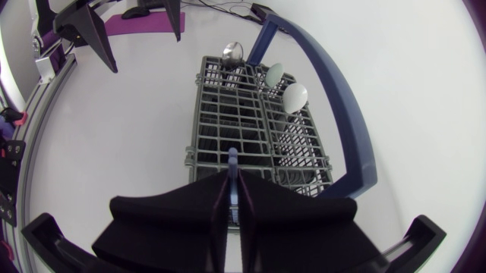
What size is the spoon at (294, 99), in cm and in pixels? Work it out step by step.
True size: about 2.8 cm
Edge pixels: (288, 86), (299, 109)
Size in the image = sqrt((299 - 288)^2 + (109 - 86)^2) = 25 px
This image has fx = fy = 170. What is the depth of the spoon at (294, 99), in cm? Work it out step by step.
Distance = focal length * true size / size in the image = 170 * 2.8 / 25 = 19.0 cm
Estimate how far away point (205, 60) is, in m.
0.221
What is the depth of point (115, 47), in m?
0.374
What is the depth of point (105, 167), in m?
0.206
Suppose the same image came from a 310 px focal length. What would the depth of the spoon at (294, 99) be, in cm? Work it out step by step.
Distance = focal length * true size / size in the image = 310 * 2.8 / 25 = 34.7 cm
